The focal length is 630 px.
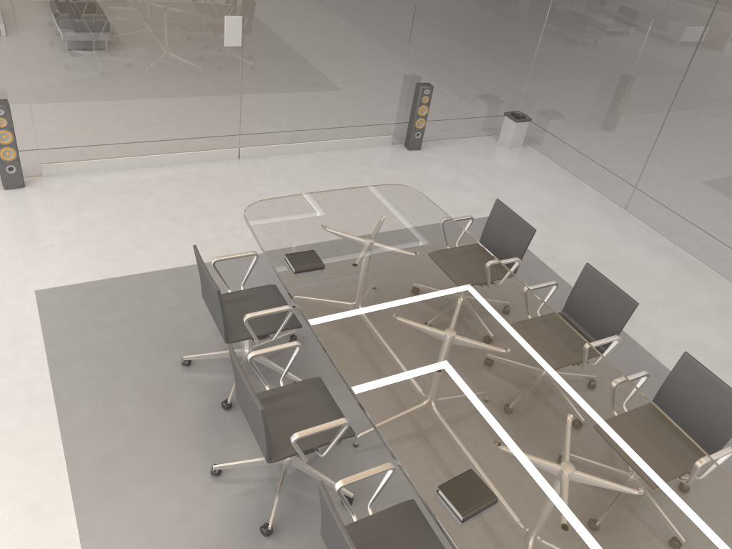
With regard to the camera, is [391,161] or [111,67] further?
[391,161]

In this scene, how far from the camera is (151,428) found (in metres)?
3.41

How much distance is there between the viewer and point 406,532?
2656 mm

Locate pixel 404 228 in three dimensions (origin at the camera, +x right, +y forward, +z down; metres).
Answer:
(0.25, 4.08, -0.30)

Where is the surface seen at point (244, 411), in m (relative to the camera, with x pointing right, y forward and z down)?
(-0.57, 2.98, 0.64)

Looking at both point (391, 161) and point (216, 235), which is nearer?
point (216, 235)

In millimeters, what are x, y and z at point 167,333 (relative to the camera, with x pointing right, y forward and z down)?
(-1258, 4021, 374)

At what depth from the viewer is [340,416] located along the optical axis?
10.3 ft

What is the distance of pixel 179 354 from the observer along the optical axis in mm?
3892

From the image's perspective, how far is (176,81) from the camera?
17.7ft

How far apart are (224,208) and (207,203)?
0.16m

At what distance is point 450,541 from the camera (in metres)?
2.33

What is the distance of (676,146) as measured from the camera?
5.80m

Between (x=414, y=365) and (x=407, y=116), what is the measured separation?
4.29 metres

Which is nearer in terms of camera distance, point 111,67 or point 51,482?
point 51,482

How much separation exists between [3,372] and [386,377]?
88.0 inches

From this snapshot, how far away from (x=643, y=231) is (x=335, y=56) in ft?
11.1

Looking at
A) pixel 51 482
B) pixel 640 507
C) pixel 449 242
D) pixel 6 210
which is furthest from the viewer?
pixel 6 210

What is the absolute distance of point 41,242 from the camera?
4.60 meters

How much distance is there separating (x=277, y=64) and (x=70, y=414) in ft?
11.9

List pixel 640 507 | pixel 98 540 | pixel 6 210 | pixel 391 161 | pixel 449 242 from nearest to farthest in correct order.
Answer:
pixel 640 507, pixel 98 540, pixel 449 242, pixel 6 210, pixel 391 161

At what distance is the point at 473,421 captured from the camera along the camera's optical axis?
111 inches

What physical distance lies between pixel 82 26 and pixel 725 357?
541 cm
